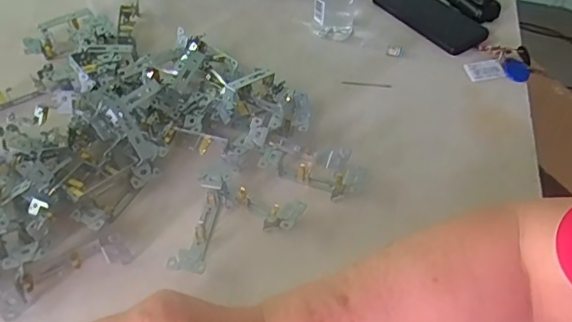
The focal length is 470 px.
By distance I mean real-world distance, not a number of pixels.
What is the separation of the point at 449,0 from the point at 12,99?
2.017 ft

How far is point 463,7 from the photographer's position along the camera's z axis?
694 mm

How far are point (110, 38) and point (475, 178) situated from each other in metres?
0.480

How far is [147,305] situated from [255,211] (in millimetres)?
166

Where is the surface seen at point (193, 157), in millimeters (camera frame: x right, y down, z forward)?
(-95, -4, 481)

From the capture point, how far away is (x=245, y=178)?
479 mm

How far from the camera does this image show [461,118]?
0.549 metres

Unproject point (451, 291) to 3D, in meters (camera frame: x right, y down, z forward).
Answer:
(0.121, 0.095, 0.337)

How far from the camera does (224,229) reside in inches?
17.24

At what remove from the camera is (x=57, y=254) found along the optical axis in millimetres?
420

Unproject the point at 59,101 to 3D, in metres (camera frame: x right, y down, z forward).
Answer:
(-0.220, -0.058, 0.462)

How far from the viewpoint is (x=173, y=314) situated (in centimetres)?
30.5

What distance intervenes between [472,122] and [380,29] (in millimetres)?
203

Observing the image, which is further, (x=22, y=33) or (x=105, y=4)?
(x=105, y=4)

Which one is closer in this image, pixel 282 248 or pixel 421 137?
pixel 282 248

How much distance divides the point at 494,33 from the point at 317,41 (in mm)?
258

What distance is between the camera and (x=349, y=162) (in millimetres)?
471

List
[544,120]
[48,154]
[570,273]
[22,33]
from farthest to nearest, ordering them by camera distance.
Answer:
[544,120]
[22,33]
[48,154]
[570,273]

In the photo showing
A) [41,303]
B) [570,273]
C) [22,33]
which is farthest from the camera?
[22,33]

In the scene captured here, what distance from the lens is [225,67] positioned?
57.4cm

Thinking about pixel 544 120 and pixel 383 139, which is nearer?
pixel 383 139

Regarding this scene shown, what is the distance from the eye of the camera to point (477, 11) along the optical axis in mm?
678

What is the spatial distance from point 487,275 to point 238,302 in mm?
197
